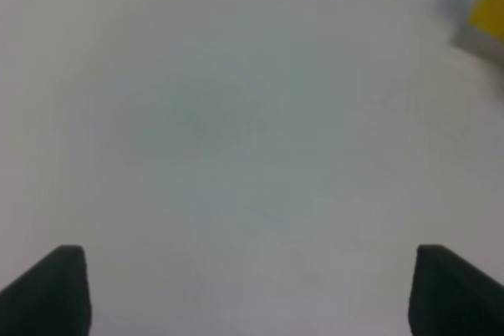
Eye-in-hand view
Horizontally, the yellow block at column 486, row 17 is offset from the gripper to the right.
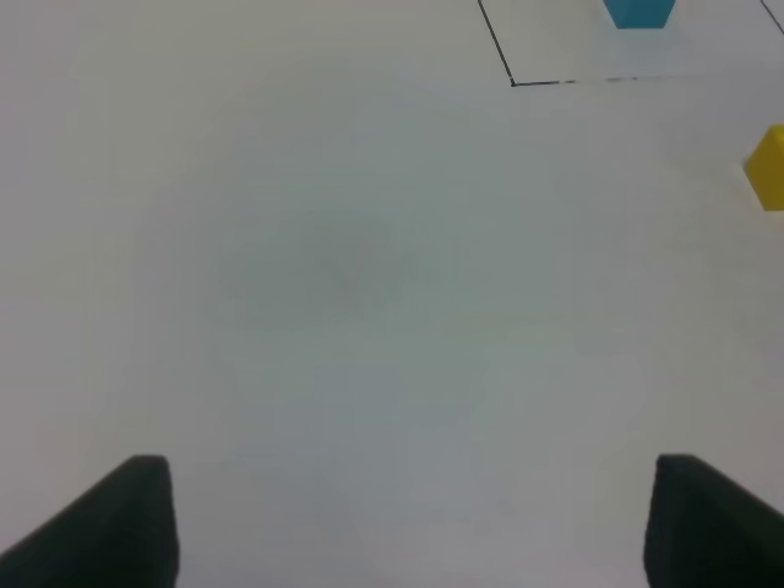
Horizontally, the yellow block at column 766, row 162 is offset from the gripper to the right.
